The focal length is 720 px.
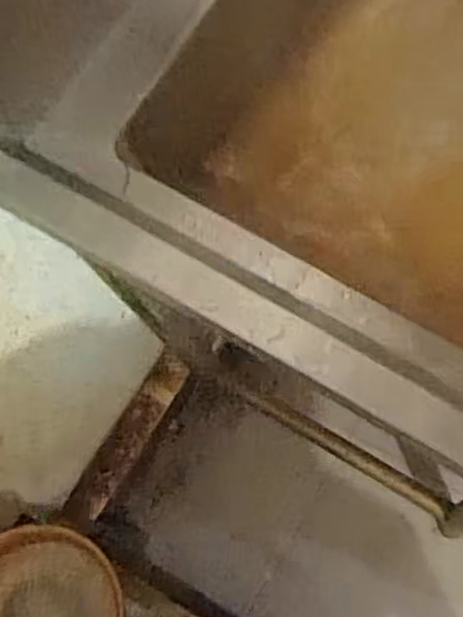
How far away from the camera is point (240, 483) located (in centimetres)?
126.6

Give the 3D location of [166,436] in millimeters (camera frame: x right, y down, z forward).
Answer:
(-110, 228, 1277)

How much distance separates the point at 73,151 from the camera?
59.8cm

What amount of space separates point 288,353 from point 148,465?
2.707 feet

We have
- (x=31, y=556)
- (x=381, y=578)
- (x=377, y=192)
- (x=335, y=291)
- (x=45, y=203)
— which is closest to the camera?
(x=335, y=291)

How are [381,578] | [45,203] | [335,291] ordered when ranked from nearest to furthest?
[335,291] < [45,203] < [381,578]

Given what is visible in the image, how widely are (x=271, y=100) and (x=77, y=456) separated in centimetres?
59.0

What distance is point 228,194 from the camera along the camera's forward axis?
70.1 cm

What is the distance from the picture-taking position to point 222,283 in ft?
1.707

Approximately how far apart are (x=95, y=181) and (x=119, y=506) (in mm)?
764

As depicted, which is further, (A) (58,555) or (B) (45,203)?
(A) (58,555)

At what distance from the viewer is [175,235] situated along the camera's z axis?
550 mm

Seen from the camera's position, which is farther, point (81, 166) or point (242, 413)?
point (242, 413)

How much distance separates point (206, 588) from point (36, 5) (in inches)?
35.14

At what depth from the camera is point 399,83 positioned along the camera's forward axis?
30.41 inches

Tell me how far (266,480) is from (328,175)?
2.308ft

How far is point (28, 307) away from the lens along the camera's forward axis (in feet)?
2.653

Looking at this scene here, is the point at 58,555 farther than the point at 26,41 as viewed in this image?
Yes

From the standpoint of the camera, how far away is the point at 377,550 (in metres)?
1.196

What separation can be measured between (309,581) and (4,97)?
0.895 m

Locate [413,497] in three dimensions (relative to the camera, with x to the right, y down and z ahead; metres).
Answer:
(0.265, 0.276, 0.996)

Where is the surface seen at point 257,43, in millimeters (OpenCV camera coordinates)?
(31, -266, 765)

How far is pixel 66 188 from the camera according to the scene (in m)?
0.573
